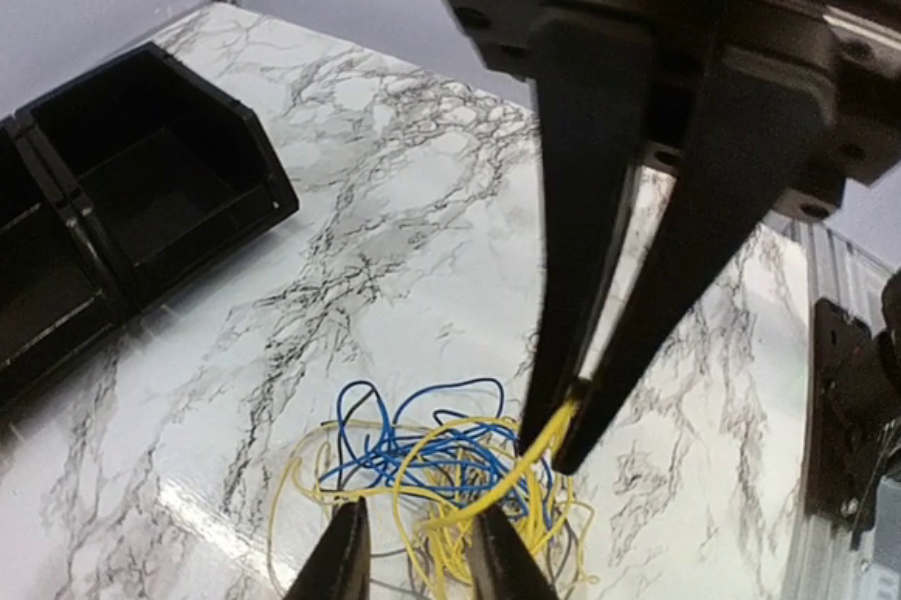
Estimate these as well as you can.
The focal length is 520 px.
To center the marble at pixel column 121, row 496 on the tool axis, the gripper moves 0.15 metres to the left and 0.12 metres down.
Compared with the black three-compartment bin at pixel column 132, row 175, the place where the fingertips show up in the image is lower.
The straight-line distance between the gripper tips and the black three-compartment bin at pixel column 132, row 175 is 0.36 metres.
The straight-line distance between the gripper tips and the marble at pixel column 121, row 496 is 0.21 metres.
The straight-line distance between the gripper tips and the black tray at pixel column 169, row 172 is 0.35 metres.
